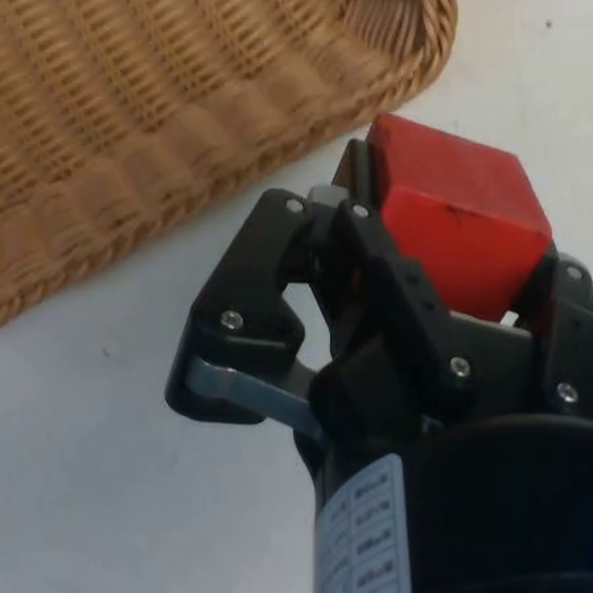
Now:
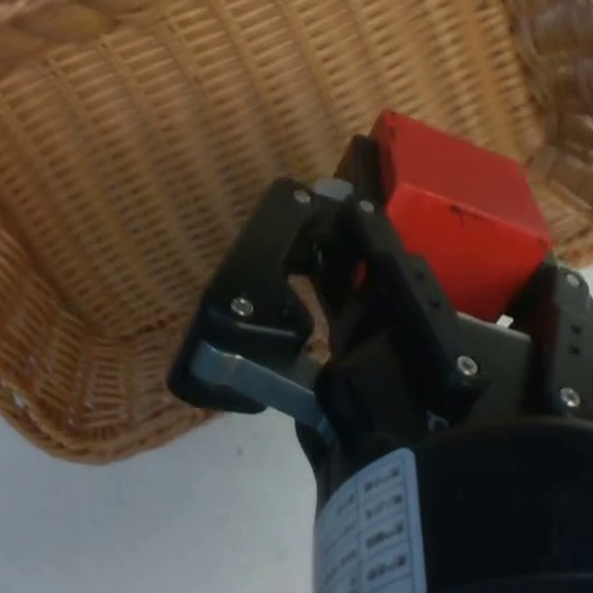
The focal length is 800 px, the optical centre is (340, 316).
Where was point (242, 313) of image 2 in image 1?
moved
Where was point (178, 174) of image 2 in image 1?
out of view
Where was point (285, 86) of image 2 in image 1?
out of view
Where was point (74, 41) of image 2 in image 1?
out of view
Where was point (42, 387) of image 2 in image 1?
out of view
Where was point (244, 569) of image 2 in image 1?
[137, 474]
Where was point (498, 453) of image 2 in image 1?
on the gripper
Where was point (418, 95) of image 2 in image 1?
out of view
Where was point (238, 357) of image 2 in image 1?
moved
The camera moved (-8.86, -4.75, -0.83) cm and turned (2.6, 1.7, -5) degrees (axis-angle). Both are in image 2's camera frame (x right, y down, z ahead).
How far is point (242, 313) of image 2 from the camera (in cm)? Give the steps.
Same point in image 1: it moved, so can't triangulate
Depth: about 15.0 cm
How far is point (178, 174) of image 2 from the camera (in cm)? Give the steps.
Same point in image 1: out of view, so can't triangulate
Depth: about 36.1 cm
